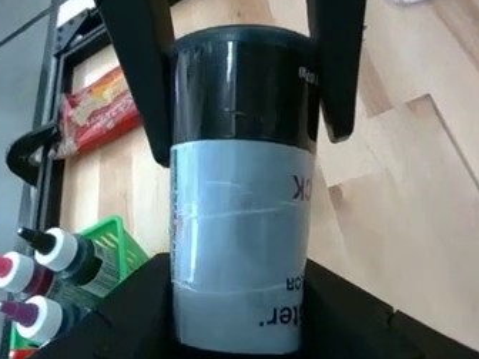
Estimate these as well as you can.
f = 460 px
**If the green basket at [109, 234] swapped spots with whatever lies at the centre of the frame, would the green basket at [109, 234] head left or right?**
Right

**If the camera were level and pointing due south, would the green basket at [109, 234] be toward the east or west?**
East

